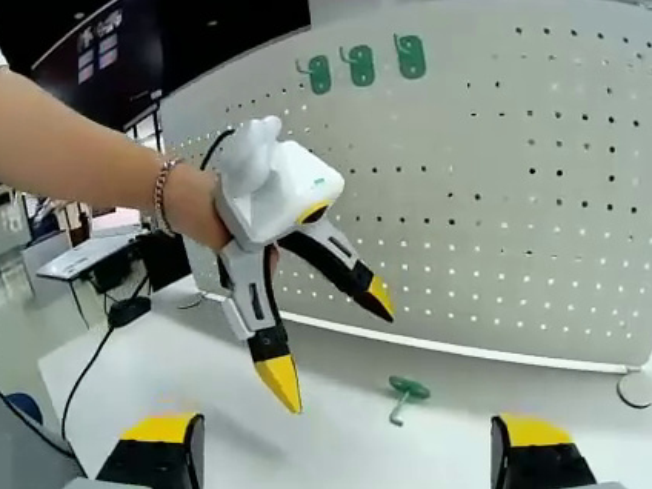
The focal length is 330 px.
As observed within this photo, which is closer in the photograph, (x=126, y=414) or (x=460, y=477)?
(x=460, y=477)

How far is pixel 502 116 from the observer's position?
0.782ft

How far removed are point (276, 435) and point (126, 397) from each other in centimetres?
21.7

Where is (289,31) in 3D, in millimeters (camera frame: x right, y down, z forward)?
(-455, -2536, 3253)

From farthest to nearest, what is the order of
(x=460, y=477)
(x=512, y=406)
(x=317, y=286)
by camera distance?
(x=317, y=286)
(x=512, y=406)
(x=460, y=477)

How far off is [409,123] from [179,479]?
0.31m

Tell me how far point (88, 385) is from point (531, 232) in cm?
57.8

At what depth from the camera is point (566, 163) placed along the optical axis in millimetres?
218

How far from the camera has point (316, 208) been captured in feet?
0.69

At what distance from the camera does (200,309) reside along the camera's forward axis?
21.36 inches

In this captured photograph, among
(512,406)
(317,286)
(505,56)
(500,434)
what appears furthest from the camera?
(317,286)

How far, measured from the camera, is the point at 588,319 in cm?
24.0

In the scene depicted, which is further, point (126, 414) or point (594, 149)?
point (126, 414)

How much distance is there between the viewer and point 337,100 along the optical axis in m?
0.32

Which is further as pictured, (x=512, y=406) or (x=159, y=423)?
(x=512, y=406)

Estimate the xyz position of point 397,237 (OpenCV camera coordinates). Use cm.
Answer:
(7.5, -0.8, 33.5)

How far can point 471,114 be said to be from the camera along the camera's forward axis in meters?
0.25

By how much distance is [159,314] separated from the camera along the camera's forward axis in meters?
0.54

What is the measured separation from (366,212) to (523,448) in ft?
0.96

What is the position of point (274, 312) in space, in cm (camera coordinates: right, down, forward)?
(-3.7, 4.9, 22.9)

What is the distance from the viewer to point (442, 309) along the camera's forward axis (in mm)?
333

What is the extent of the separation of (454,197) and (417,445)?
0.23 meters

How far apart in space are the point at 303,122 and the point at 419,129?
0.437 ft
